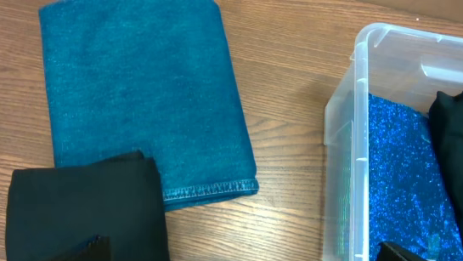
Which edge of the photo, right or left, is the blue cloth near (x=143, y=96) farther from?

Right.

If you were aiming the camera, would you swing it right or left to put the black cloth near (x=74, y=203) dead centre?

Left.

